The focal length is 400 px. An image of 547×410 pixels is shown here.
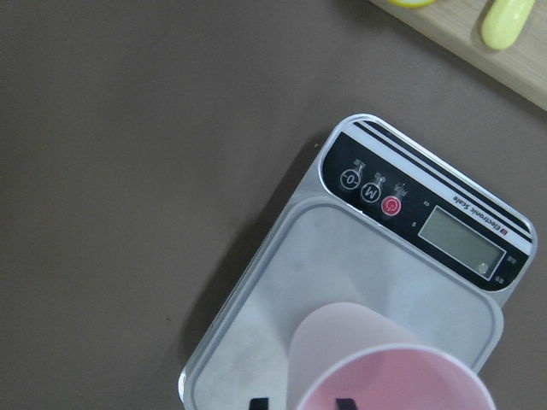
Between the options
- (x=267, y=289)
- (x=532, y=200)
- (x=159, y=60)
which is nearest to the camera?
(x=267, y=289)

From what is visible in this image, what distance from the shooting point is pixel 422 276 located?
22.2 cm

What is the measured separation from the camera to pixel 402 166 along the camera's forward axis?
23.1cm

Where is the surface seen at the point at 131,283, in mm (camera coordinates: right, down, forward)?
(-88, 47, 245)

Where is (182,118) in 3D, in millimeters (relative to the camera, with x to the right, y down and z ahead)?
(-55, -54, 240)

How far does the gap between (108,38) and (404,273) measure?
0.715 feet

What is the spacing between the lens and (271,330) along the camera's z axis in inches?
8.55

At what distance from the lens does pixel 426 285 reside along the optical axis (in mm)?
222

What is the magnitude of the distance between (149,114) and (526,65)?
228 millimetres

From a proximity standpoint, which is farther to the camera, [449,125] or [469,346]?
[449,125]

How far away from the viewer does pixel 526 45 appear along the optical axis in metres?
0.237

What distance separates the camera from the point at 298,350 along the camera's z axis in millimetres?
196

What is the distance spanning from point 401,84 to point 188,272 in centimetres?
17.8

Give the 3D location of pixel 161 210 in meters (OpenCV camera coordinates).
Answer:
(-0.068, 0.002, 0.243)

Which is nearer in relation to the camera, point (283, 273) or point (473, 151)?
point (283, 273)

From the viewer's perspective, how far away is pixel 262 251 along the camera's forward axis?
21.8 centimetres

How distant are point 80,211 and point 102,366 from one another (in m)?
0.097

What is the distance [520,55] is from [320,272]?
17.7cm

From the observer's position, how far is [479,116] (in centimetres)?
25.4

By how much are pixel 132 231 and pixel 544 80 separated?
10.47 inches

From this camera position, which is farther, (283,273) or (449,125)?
(449,125)

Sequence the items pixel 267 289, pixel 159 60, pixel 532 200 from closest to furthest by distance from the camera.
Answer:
pixel 267 289 < pixel 159 60 < pixel 532 200

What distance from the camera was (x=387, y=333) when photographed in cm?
18.6
